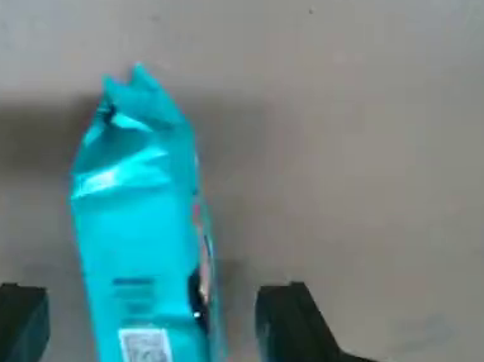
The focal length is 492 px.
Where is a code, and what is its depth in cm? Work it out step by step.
Pixel: (145, 349)
Edges: (122, 352), (171, 352)
Span in the image = 171 - 122 = 49 px
Real span ~ 1.5 cm
Depth = focal length * real span / span in the image = 492 * 1.5 / 49 = 15.1 cm
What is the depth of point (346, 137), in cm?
20.0
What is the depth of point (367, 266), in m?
0.21
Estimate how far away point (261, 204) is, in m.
0.20
